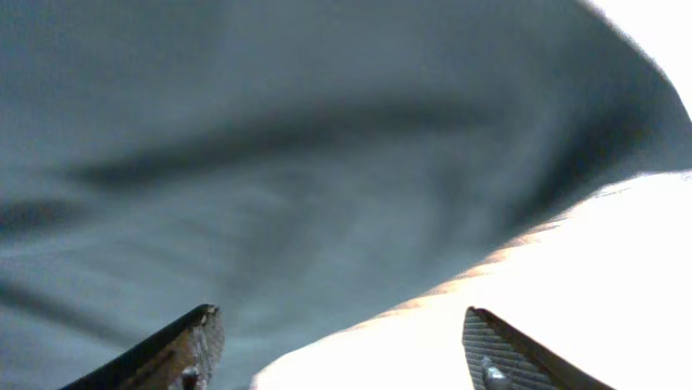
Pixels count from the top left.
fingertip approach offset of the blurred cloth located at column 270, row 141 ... 2.3 inches
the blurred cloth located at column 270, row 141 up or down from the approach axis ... up
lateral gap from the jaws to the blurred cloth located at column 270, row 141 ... left by 1.1 inches
